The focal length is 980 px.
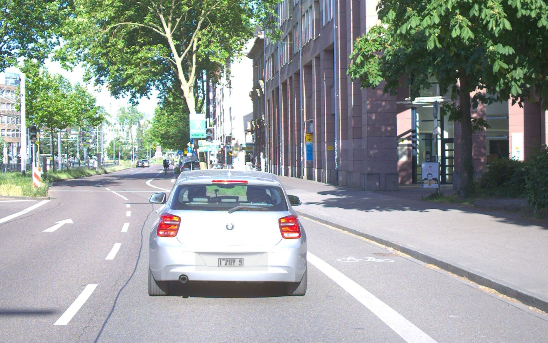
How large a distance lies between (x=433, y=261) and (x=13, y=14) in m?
33.8

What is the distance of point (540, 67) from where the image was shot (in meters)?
19.9

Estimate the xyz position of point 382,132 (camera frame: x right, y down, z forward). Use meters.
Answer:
(4.62, -1.47, 40.91)

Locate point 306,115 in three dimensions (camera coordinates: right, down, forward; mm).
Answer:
(2456, -3690, 68953)

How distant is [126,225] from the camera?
22.6 metres

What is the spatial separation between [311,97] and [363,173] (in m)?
19.7

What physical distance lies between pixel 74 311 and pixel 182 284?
3.77 ft

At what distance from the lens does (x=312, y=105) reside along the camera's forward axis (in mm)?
63315

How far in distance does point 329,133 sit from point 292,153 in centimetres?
2090

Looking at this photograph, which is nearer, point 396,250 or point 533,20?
point 396,250

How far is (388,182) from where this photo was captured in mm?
40920

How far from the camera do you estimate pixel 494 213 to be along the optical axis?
23.9 meters

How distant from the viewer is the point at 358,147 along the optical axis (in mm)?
45355

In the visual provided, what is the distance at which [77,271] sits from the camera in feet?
44.5

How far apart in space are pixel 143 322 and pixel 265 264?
4.56ft

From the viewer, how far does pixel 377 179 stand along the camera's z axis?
40.9 m

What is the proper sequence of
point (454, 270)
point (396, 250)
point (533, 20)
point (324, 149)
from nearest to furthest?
point (454, 270)
point (396, 250)
point (533, 20)
point (324, 149)

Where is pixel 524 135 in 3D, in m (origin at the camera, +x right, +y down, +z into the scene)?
(11.38, -1.44, 44.07)

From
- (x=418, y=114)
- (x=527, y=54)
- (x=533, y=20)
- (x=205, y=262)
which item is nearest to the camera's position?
(x=205, y=262)

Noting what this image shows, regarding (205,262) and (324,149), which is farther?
(324,149)

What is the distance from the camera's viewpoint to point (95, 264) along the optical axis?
14.2m

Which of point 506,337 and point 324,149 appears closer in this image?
point 506,337

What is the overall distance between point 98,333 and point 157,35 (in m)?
63.9
